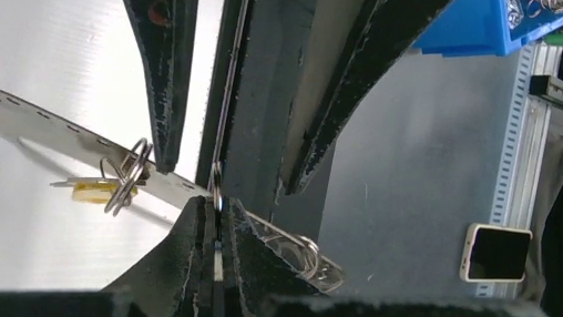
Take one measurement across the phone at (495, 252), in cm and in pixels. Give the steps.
Actual size ≈ 8.0 cm
Endpoints: (492, 281), (499, 226)
Size in pixels = √((499 − 492)² + (281 − 226)²) = 55 px
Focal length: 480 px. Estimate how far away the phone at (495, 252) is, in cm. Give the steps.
Distance = focal length × actual size / size in pixels = 480 × 8.0 / 55 = 69.8 cm
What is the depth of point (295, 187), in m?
0.132
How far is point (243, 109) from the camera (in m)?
0.432
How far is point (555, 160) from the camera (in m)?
0.959
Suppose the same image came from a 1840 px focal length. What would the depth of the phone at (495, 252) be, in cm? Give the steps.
Distance = focal length × actual size / size in pixels = 1840 × 8.0 / 55 = 267.6 cm
